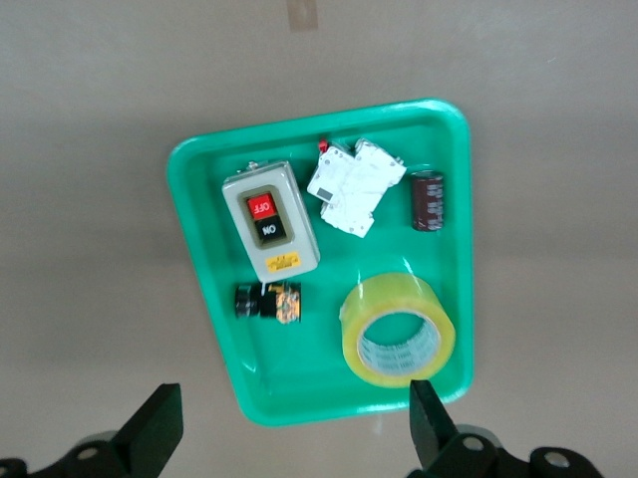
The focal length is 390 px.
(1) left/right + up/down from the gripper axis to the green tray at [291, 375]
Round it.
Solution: Left 1 in, down 5 in.
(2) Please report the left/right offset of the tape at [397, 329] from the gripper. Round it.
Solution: Right 4 in.
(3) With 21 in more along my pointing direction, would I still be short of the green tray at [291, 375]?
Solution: No.
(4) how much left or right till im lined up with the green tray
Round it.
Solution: Left 1 in.
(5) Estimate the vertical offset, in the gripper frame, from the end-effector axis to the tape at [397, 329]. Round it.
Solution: Down 2 in.
